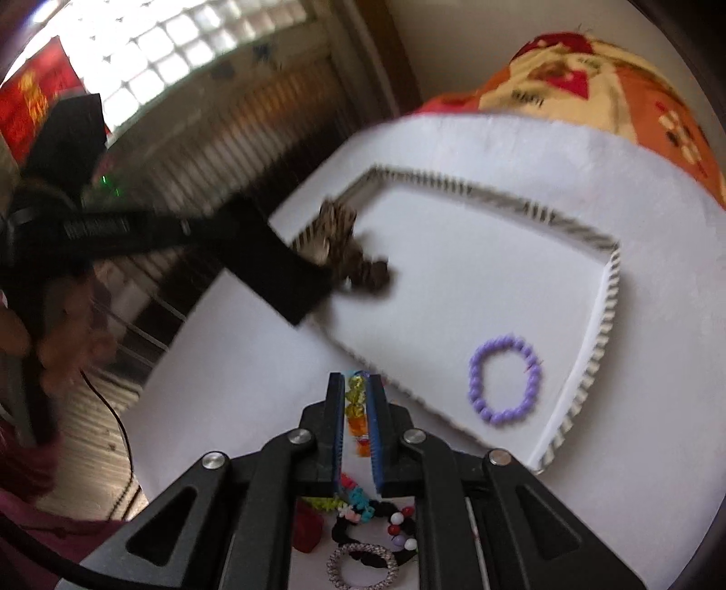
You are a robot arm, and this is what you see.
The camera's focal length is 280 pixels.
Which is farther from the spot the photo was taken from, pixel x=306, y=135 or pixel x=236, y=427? Pixel x=306, y=135
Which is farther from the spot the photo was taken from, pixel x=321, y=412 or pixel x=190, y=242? Pixel x=190, y=242
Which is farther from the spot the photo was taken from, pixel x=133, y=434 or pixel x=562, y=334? Pixel x=133, y=434
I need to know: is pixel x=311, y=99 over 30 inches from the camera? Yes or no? No
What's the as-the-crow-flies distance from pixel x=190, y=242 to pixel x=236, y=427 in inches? ~7.9 inches
